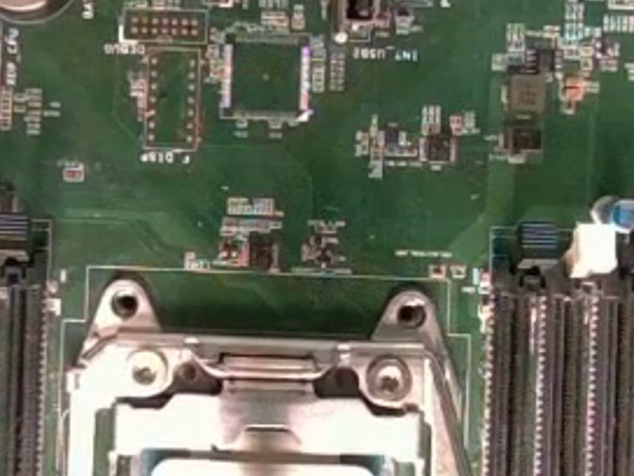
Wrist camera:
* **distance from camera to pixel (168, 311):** 18.1 cm.
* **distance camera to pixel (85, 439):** 17.8 cm.
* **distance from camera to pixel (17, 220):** 16.1 cm.
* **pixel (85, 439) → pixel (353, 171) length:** 7.4 cm.
